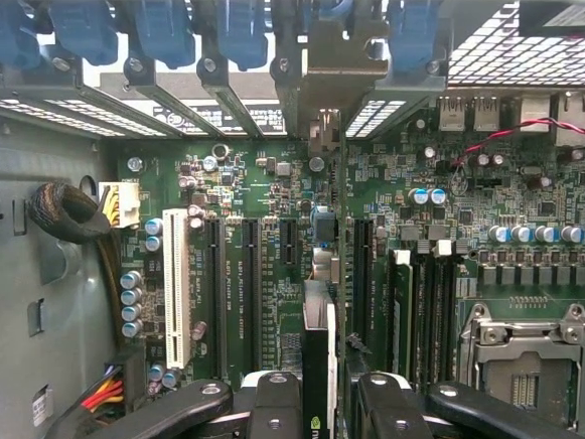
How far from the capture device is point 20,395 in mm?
158

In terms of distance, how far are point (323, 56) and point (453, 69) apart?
80 mm

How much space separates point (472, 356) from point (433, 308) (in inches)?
1.40

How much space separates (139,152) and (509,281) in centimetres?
21.7

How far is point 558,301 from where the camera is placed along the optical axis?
219 mm

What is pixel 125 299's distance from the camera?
21.9cm

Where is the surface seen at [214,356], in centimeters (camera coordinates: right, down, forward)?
(-4.4, 7.8, 22.5)

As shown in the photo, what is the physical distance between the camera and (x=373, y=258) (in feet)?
0.717

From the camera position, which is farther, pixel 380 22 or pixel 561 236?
pixel 561 236

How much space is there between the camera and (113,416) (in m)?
0.204

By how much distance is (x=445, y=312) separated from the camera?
8.62 inches

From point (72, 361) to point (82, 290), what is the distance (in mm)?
34

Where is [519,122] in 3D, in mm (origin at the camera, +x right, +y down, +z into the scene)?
(111, -48, 191)

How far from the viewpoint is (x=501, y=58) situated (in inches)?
5.62

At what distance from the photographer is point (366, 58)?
102 millimetres

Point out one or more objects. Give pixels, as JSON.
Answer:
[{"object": "gpu", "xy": [317, 381]}]

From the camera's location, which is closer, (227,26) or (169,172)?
(227,26)

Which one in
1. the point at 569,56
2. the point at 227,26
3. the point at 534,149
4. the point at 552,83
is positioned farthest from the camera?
the point at 534,149
